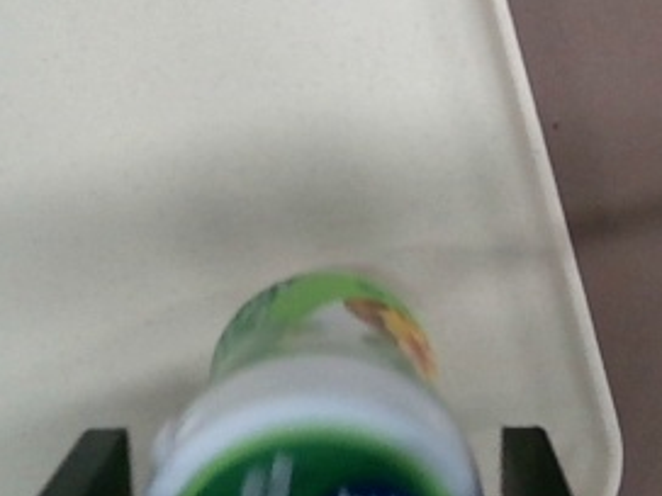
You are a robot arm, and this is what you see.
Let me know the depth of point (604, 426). 24.2cm
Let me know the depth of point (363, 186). 23.4cm
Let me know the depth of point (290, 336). 17.7cm
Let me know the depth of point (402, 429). 14.1cm
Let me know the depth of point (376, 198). 23.5cm
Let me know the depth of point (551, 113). 23.0cm
